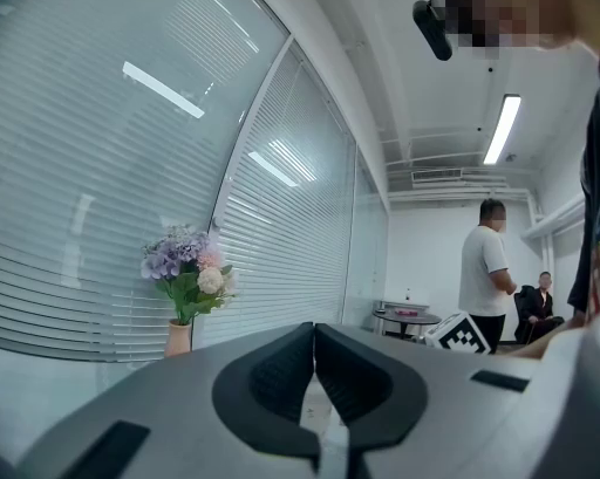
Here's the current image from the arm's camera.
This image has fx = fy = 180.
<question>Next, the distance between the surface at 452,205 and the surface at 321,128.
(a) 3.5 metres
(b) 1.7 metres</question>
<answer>(a) 3.5 metres</answer>
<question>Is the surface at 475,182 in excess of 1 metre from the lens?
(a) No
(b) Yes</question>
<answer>(b) Yes</answer>
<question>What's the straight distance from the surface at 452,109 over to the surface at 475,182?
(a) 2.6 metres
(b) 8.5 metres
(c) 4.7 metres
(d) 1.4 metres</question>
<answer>(d) 1.4 metres</answer>
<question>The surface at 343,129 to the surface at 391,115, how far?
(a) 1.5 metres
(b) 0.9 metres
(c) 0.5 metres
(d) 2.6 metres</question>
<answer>(a) 1.5 metres</answer>
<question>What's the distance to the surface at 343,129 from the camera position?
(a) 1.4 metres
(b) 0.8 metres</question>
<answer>(a) 1.4 metres</answer>
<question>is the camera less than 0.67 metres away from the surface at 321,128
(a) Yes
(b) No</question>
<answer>(b) No</answer>
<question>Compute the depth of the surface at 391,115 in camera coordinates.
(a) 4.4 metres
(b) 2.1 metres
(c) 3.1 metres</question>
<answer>(b) 2.1 metres</answer>
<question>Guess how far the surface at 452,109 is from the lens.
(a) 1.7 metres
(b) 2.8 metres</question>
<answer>(a) 1.7 metres</answer>
